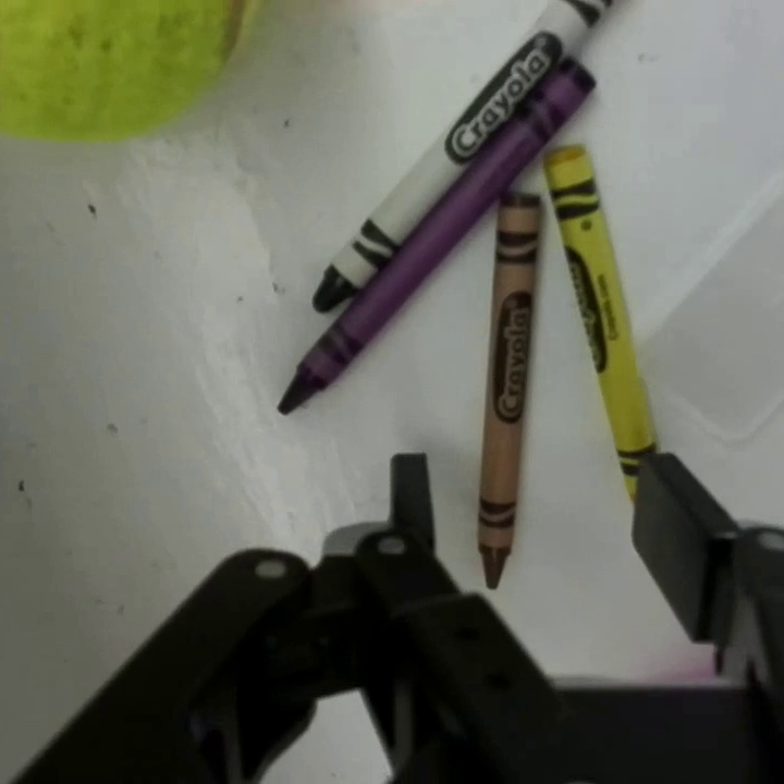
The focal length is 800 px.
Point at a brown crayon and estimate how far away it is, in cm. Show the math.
Position in the image: (507, 360)
Endpoints: (495, 588), (520, 193)
Span in the image = √((520 − 495)² + (588 − 193)²) = 396 px
True span ≈ 8.9 cm
Depth = focal length × true span ÷ span in the image = 800 × 8.9 ÷ 396 = 18.0 cm
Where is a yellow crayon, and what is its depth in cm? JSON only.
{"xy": [608, 337], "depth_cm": 16.5}
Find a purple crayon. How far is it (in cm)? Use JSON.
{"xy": [441, 230], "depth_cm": 15.7}
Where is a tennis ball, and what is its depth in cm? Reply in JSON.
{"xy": [72, 65], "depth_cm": 10.5}
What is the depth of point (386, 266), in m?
0.161
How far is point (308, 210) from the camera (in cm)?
16.1
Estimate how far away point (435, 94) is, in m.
0.155
